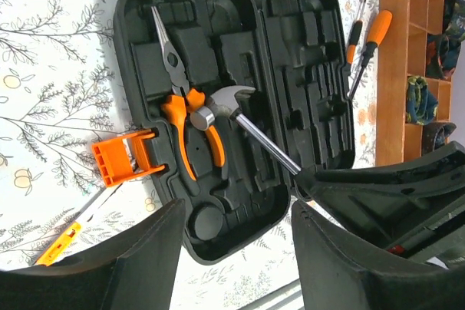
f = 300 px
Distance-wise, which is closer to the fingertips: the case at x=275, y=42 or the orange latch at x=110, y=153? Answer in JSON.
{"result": "orange latch"}

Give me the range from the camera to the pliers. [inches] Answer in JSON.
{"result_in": 10.4}

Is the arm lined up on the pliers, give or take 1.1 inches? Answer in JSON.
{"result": false}

